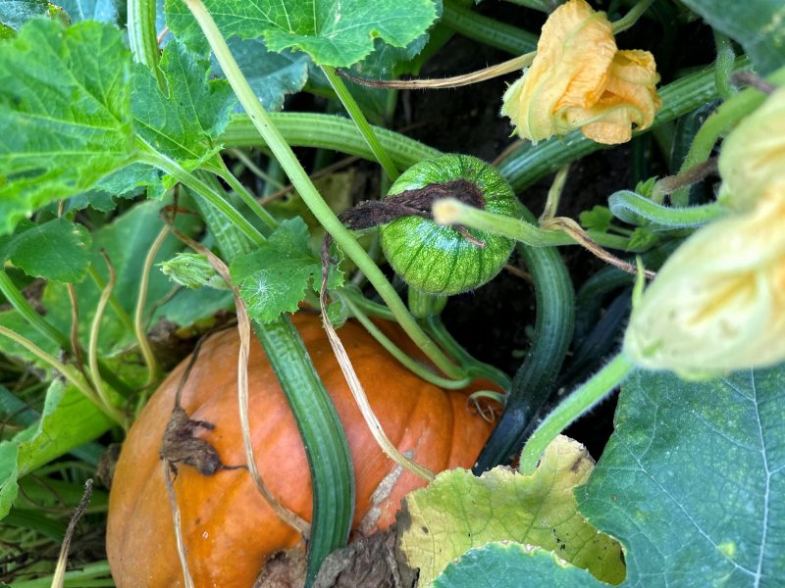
Query: Find the depth of the green stem at (x=326, y=136). Use centimetres. No need to be exact.
Result: 69
Query: How wide must the gripper open to fit around the small green pumpkin at (x=446, y=244) (centimetres)? No need to be exact.
Result: 8
Query: Quick check: width of the green stem at (x=326, y=136) (centimetres)? No need to be exact.
Result: 2
Query: Where along the depth axis is the small green pumpkin at (x=446, y=244), counting from the camera (centimetres)? No need to be exact.
Result: 63
